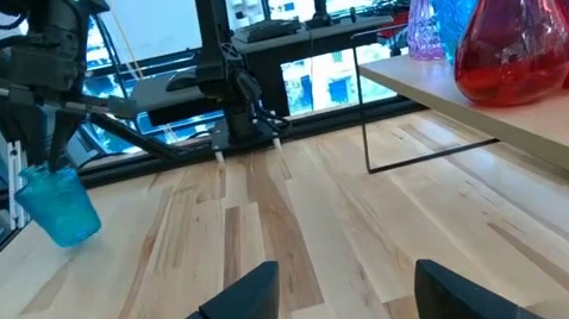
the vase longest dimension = 10.1 centimeters
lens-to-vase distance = 44.3 centimeters
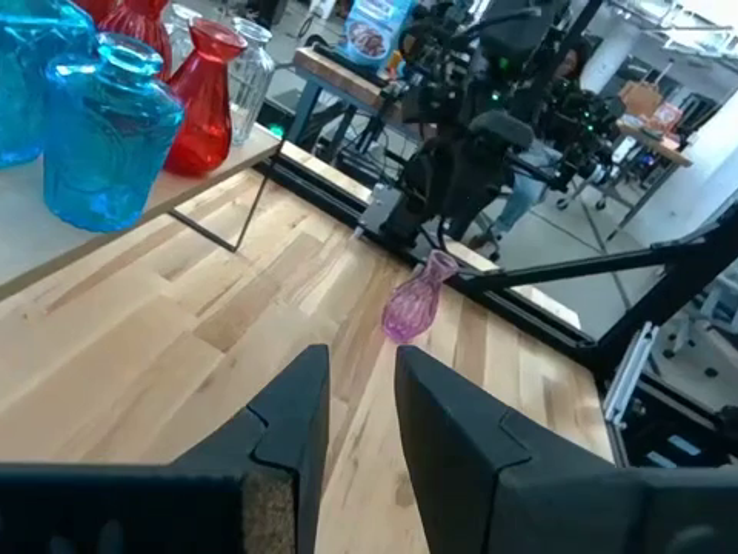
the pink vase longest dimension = 12.1 centimeters
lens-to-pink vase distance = 57.2 centimeters
